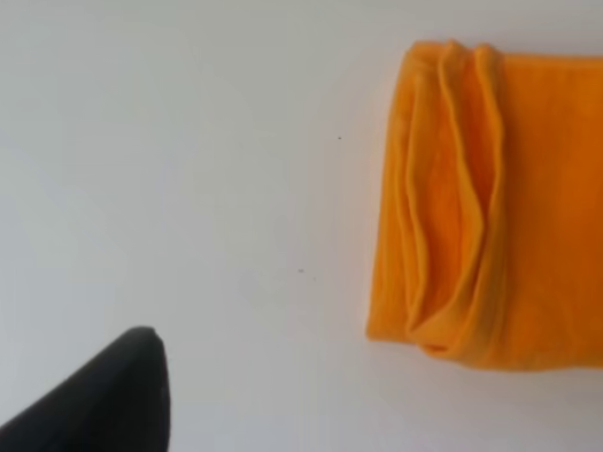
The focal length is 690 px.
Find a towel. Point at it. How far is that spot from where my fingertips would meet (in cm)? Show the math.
Where the fingertips would meet: at (385, 350), depth ≈ 12.4 cm
Towel: at (539, 215), depth ≈ 37.3 cm
Ahead = object depth - fingertip depth = 37.3 - 12.4 = 24.9 cm
Right of the fingertips ≈ 8.9 cm
Down from the fingertips ≈ -1.1 cm
Total distance = √(ahead² + right² + down²) = √(24.9² + 8.9² + (-1.1)²) = 26.5 cm
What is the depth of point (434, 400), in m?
0.400
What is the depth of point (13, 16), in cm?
38.2
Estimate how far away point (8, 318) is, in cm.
35.8
